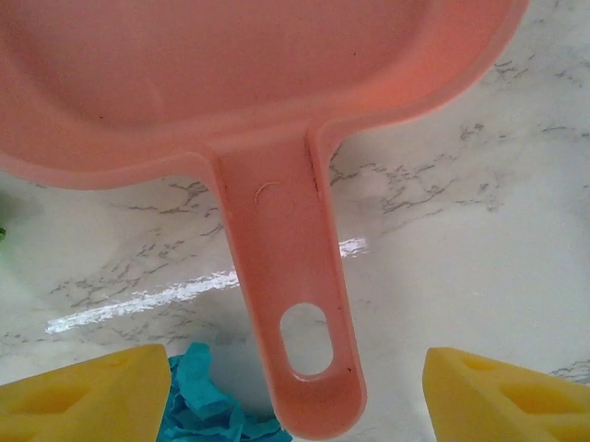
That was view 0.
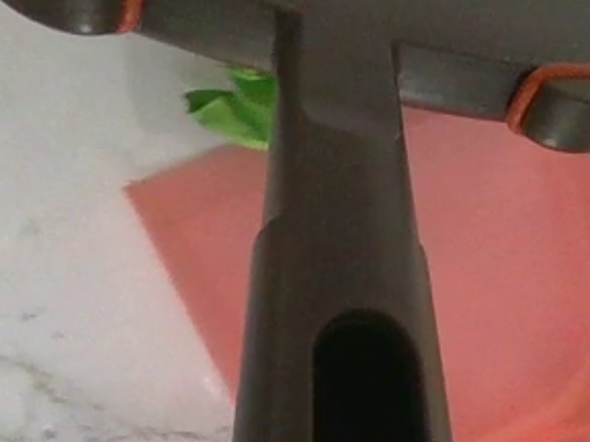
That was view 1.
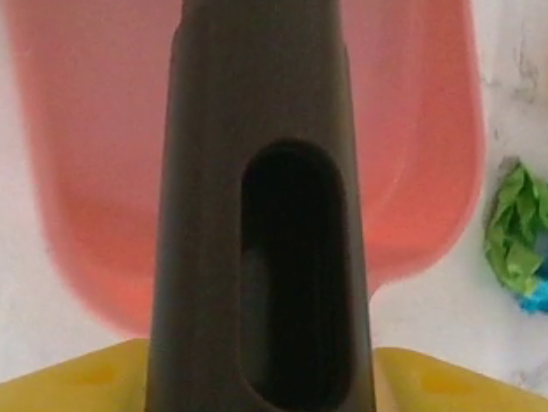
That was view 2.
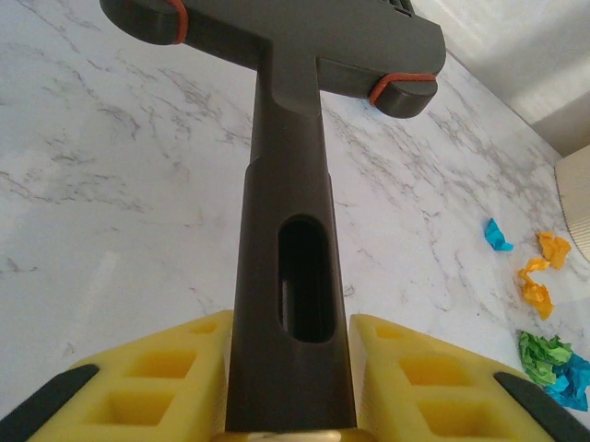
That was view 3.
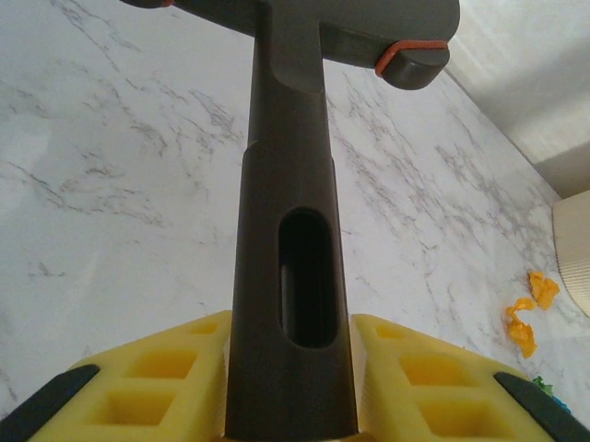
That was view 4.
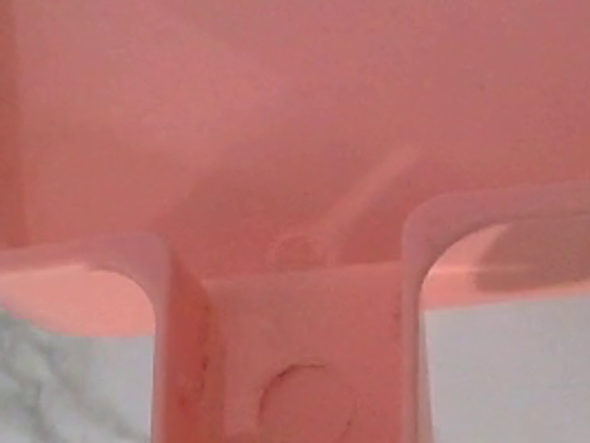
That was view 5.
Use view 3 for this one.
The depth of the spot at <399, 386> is 6.2 cm.
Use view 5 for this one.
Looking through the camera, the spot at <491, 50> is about 13.8 cm away.
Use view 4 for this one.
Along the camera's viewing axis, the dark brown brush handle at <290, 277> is 8.6 cm out.
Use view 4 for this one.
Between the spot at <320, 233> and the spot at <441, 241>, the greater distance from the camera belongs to the spot at <441, 241>.
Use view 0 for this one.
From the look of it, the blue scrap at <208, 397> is 12.7 cm from the camera.
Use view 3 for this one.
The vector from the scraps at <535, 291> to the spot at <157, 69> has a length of 41.9 cm.
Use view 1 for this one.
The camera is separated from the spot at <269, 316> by 9.9 cm.
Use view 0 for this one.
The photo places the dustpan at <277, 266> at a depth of 9.8 cm.
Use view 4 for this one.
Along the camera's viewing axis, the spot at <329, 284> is 7.7 cm out.
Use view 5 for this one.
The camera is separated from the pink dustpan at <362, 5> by 14.7 cm.
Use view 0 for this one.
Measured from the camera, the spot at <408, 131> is 11.9 cm away.
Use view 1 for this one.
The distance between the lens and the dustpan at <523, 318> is 28.4 cm.
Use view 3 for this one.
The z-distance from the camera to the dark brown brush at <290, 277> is 8.5 cm.
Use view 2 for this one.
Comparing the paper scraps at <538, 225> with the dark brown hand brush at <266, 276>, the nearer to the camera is the dark brown hand brush.
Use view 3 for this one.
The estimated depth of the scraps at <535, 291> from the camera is 38.3 cm.
